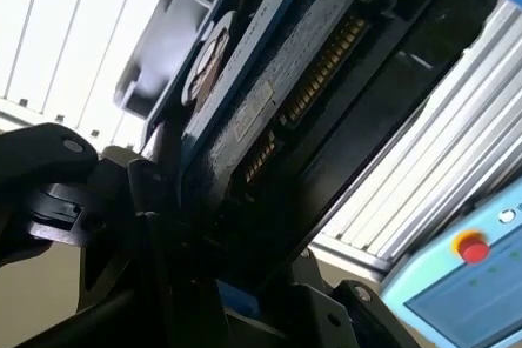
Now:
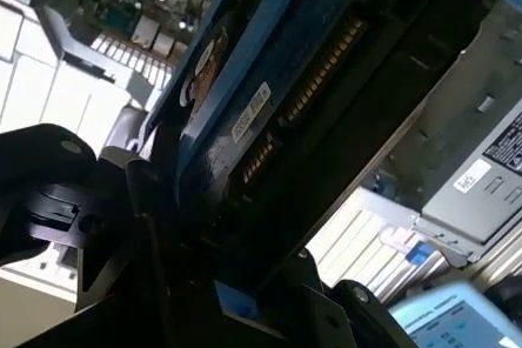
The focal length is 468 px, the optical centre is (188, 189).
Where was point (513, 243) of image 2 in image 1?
out of view
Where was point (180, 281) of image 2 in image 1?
on the gripper
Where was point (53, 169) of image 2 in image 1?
on the gripper
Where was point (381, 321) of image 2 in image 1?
on the gripper
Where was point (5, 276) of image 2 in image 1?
hidden
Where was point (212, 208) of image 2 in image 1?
on the gripper
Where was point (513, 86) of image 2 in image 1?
out of view
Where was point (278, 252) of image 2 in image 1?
on the gripper
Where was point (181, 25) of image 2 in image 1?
out of view
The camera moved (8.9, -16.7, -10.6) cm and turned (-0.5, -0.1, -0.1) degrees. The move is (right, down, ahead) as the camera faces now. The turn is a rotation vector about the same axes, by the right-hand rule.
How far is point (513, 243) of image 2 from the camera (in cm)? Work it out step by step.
In image 1: out of view, so can't triangulate
Estimated depth ≈ 58.1 cm
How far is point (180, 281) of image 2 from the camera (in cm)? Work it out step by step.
In image 1: it moves with the camera, so can't triangulate
Estimated depth ≈ 8.5 cm
